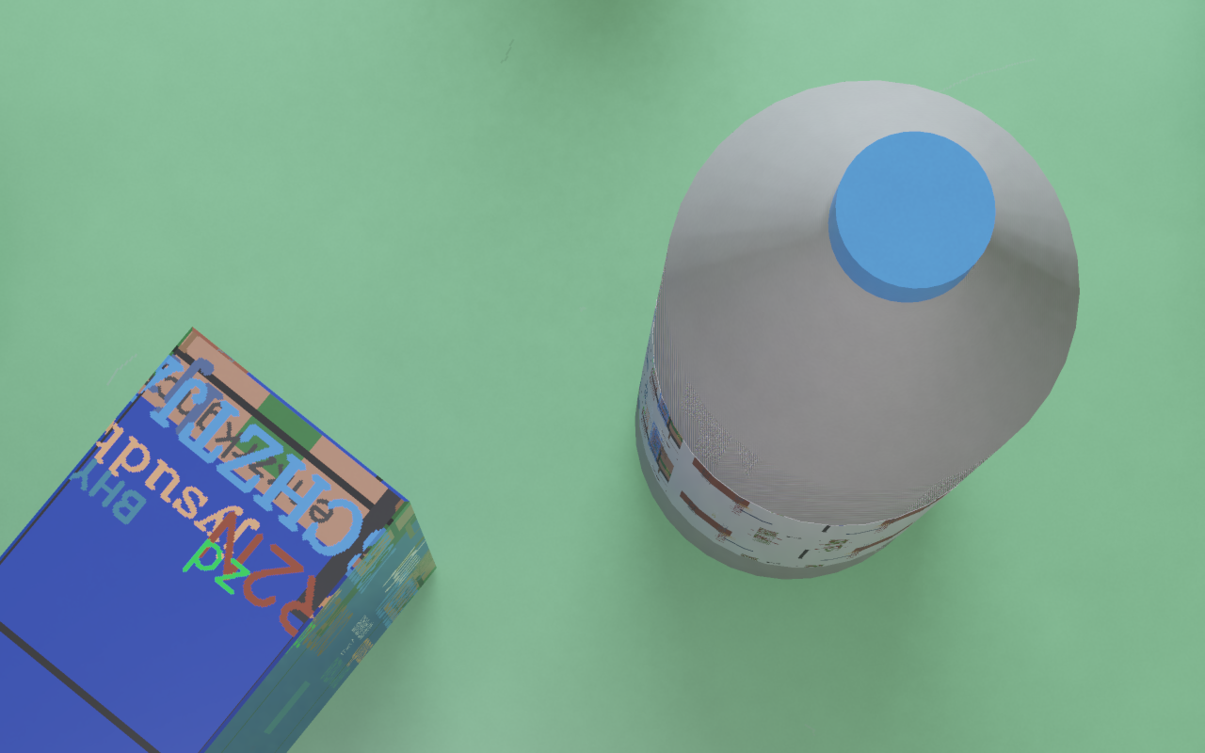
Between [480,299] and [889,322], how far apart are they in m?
0.30

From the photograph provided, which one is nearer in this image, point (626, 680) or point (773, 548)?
point (773, 548)

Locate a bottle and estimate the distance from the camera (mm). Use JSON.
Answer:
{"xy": [848, 325], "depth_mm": 618}

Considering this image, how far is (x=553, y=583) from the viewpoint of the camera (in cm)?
88.8

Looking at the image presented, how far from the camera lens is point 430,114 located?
90.7 cm

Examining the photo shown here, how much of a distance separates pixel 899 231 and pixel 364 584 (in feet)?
0.70

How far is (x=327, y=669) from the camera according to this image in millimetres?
816

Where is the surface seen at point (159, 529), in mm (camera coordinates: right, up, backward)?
(-100, -35, -709)

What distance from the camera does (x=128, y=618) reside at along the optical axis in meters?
0.71

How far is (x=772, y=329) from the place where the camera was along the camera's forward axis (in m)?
0.63

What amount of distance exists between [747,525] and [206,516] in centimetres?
14.4

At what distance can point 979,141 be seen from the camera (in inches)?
25.59

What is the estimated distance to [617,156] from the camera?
90.7 centimetres

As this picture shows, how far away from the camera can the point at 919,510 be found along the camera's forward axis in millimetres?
746

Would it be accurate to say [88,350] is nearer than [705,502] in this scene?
No

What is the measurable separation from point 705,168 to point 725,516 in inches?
5.64

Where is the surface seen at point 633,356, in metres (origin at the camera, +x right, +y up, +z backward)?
(0.009, 0.006, -0.898)

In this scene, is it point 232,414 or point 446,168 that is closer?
point 232,414
